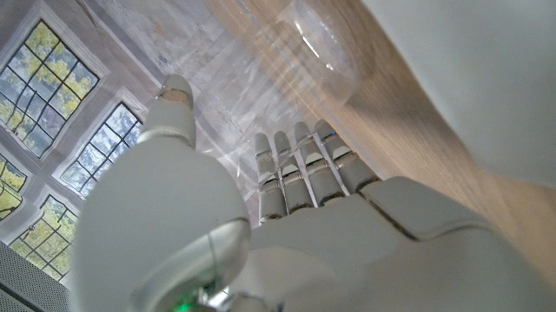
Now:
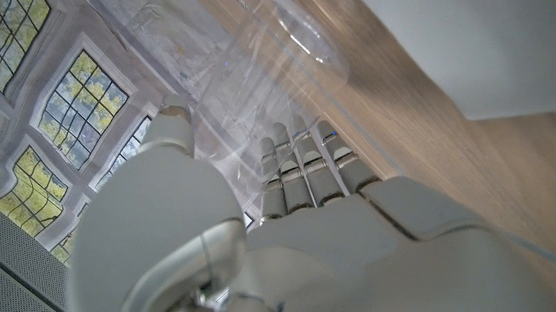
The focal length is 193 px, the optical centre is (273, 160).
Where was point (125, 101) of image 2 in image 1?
[95, 84]
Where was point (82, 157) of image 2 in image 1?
[44, 144]
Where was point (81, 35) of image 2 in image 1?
[38, 1]
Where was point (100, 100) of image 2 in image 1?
[64, 81]
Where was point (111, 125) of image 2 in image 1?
[79, 109]
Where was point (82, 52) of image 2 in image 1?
[41, 22]
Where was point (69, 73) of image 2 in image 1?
[24, 46]
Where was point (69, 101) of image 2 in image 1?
[26, 79]
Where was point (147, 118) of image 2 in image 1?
[121, 104]
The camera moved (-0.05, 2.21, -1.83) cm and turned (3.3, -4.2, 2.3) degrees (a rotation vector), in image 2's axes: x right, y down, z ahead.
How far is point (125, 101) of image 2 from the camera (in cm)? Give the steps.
Same point in image 1: (95, 84)
Lens distortion: small, but non-square pixels can throw off triangulation
Depth by eye ≈ 52.7 cm
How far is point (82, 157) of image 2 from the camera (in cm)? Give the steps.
Same point in image 1: (44, 144)
Lens distortion: small
Without the rotation = (44, 144) rotated by (-3.3, 4.2, -2.3) degrees = (76, 164)
Shift in y = 164 - 157 = 7 px, too small to triangulate
Depth by eye ≈ 56.5 cm
